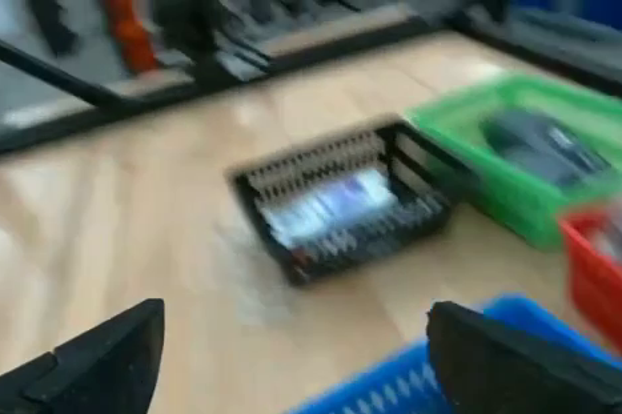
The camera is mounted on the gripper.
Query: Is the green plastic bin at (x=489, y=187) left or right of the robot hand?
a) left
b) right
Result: b
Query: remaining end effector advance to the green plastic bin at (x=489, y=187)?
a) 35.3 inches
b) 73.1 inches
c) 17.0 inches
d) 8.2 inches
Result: d
